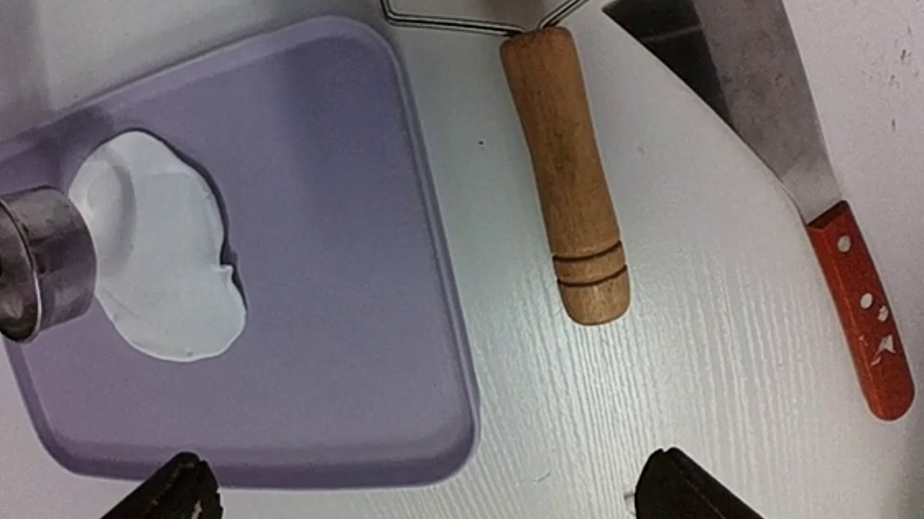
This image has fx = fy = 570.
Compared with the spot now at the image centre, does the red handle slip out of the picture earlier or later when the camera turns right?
Later
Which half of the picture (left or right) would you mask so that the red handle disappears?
Right
